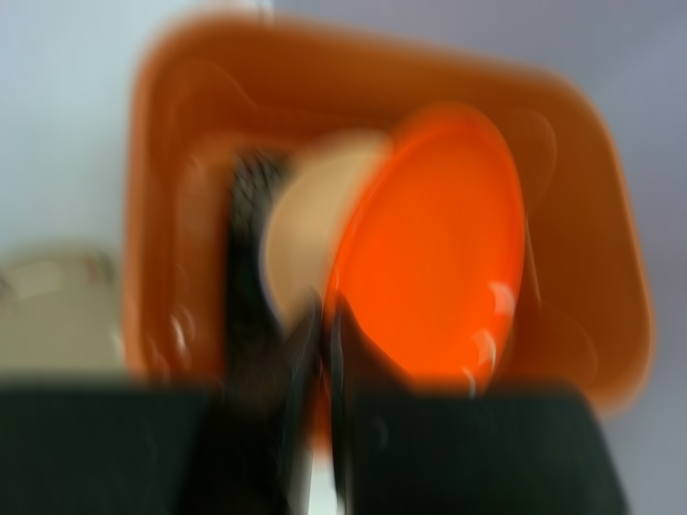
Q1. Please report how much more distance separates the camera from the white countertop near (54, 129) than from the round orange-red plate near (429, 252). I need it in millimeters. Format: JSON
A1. {"result_mm": 169}

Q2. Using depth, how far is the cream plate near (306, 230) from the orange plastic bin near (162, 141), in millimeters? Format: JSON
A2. {"result_mm": 122}

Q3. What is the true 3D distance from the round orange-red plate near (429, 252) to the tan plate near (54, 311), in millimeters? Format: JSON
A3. {"result_mm": 310}

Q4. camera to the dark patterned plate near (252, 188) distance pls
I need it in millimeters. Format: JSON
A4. {"result_mm": 359}

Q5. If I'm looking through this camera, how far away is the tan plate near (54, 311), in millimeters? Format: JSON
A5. {"result_mm": 336}

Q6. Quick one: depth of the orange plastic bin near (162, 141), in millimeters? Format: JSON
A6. {"result_mm": 281}

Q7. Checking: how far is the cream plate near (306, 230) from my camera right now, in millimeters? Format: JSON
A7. {"result_mm": 339}

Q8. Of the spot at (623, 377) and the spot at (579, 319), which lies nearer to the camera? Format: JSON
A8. {"result": "spot at (623, 377)"}

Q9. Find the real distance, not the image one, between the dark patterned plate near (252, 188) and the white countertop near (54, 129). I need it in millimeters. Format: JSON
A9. {"result_mm": 189}

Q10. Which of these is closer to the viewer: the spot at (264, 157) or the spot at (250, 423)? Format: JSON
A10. {"result": "spot at (250, 423)"}

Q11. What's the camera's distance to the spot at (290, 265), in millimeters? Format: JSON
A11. {"result_mm": 327}

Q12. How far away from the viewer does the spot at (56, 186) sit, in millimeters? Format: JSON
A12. {"result_mm": 361}

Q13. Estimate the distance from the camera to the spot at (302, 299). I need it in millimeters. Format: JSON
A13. {"result_mm": 327}

